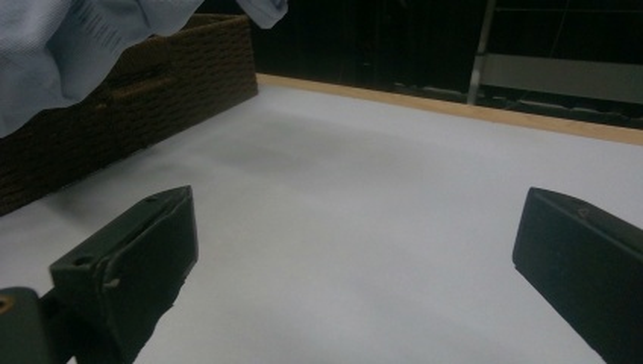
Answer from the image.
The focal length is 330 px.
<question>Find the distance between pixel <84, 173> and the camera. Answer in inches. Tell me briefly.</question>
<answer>The camera sees pixel <84, 173> at a depth of 14.1in.</answer>
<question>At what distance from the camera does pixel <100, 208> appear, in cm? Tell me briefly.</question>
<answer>In this image, the depth of pixel <100, 208> is roughly 31.5cm.</answer>
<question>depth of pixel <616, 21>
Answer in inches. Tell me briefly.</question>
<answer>Pixel <616, 21> has a depth from the camera of 54.1in.</answer>
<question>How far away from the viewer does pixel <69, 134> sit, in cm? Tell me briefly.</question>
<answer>From where the picture was taken, pixel <69, 134> is about 33.7cm away.</answer>
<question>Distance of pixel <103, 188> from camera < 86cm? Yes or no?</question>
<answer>Yes.</answer>
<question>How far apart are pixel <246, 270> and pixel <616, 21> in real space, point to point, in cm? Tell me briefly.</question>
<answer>Going straight from pixel <246, 270> to pixel <616, 21> covers 186.7cm.</answer>
